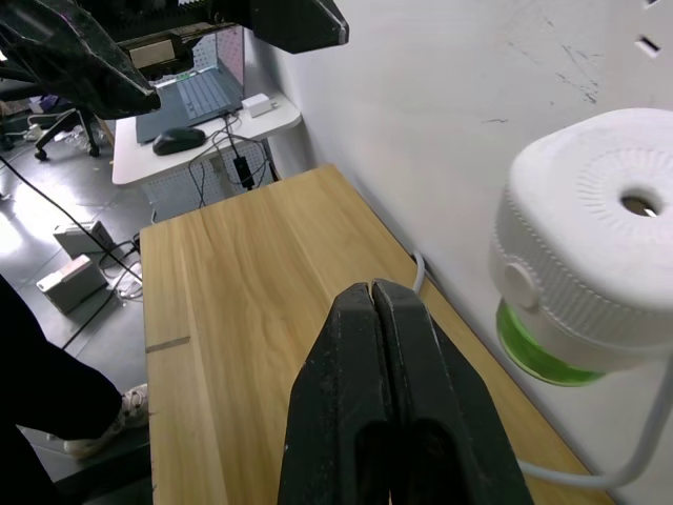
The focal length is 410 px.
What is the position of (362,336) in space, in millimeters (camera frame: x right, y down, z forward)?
(4, 15, 72)

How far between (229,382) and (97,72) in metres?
0.32

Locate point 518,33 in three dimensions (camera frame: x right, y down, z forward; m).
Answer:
(0.098, -0.118, 0.223)

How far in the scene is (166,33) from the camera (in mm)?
160

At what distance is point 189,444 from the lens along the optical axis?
13.09 inches

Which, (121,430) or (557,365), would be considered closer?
(557,365)

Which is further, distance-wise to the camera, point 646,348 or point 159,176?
point 159,176

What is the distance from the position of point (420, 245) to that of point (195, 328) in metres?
0.26

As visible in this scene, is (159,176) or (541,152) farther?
(159,176)

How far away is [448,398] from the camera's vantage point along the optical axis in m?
0.06

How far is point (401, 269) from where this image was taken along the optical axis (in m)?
0.45

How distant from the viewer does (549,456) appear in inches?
11.49

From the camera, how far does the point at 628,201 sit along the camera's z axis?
0.10 metres

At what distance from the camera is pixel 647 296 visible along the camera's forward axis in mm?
84

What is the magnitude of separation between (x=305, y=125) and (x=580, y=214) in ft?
2.48

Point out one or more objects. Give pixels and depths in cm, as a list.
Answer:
- heater (594,254): 9.0 cm
- laptop (201,100): 93.3 cm

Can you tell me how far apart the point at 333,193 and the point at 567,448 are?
0.40 metres

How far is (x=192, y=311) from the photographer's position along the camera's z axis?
448 millimetres
